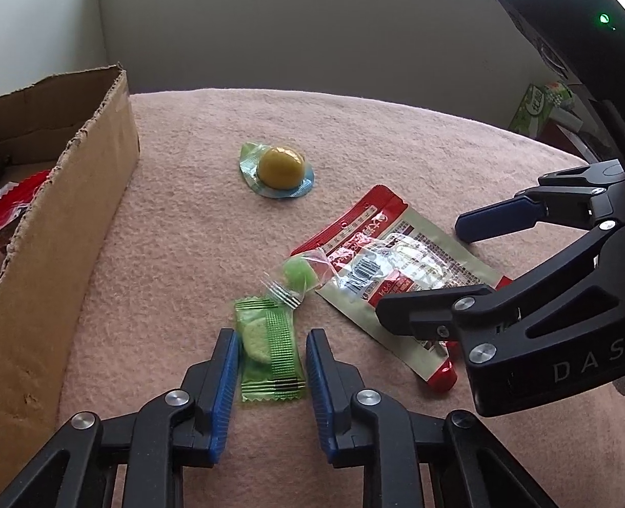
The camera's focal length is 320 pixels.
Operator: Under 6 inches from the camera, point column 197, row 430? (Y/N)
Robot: Y
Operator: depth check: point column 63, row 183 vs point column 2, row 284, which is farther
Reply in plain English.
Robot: Point column 63, row 183 sits farther back.
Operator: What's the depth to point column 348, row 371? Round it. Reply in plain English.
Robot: Roughly 4 inches from the viewpoint.
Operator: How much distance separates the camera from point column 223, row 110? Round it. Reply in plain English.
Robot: That's 9 inches.
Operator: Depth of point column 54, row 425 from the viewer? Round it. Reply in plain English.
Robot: It's roughly 3 inches from the lens.
